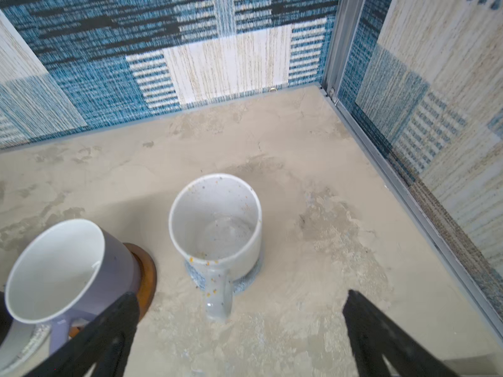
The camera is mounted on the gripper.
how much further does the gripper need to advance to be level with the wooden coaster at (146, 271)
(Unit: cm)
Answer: Approx. 13.4 cm.
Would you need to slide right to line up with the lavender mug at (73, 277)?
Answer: No
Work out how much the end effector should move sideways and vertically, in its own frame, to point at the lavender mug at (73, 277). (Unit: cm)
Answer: The alignment correction needed for the lavender mug at (73, 277) in the tool frame is 20.1 cm to the left and 11.5 cm down.
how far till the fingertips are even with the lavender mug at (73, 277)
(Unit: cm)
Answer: 11.6 cm or so.
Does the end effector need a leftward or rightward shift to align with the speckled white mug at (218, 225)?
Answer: The speckled white mug at (218, 225)? left.
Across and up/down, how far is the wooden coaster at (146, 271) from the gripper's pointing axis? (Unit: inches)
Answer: In the gripper's own frame, pointing the fingers straight at the wooden coaster at (146, 271) calls for a shift of 4.9 in to the left and 4.9 in down.
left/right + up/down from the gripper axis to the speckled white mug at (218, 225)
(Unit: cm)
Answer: It's 3.4 cm to the left and 8.6 cm down in the gripper's frame.
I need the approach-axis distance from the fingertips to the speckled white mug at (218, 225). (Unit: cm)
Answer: About 17.5 cm.
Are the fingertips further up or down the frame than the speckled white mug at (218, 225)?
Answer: The fingertips are further down in the frame.
